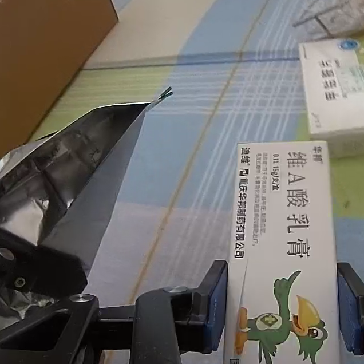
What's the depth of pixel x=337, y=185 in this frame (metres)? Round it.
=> 0.26
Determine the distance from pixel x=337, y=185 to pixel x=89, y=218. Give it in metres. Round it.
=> 0.16
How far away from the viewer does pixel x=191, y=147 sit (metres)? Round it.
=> 0.34
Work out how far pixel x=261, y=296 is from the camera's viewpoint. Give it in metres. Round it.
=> 0.13
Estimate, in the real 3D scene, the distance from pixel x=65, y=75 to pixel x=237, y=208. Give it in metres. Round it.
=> 0.37
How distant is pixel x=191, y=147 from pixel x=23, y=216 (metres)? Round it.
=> 0.19
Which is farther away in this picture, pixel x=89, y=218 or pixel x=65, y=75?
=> pixel x=65, y=75
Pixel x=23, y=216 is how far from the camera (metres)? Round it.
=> 0.16
